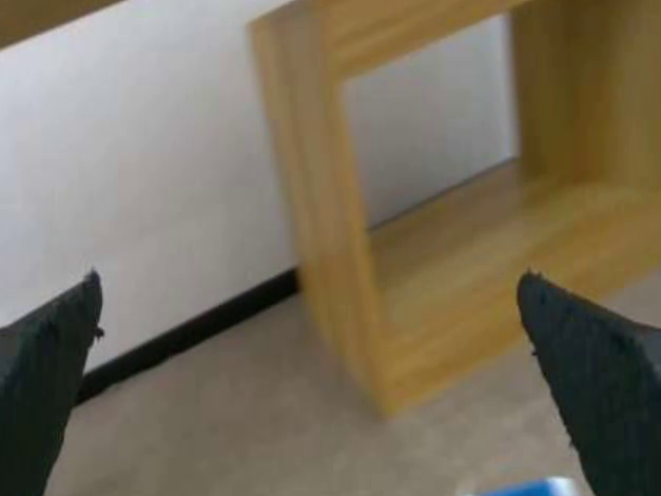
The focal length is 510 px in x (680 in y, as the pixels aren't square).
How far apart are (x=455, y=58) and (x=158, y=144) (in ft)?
2.13

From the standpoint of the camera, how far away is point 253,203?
3.599ft

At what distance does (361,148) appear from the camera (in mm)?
1142

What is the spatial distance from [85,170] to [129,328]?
270mm

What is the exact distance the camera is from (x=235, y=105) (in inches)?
41.24

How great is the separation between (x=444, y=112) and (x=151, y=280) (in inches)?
27.57

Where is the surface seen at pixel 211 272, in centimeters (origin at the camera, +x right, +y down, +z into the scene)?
(-26.7, 4.1, 109.7)

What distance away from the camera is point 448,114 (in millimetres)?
1176

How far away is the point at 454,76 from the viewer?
3.812 ft

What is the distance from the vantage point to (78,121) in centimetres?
96.1

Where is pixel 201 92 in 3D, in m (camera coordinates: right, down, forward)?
(-0.265, -0.236, 1.023)

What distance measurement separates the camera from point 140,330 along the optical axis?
1075 mm

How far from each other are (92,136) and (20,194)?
0.17 metres

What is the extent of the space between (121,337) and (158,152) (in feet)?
1.04

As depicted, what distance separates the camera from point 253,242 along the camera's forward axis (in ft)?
3.65

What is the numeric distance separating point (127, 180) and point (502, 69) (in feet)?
2.75

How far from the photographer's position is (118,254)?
1031mm

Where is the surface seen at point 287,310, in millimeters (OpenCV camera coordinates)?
(-99, 103, 1100)
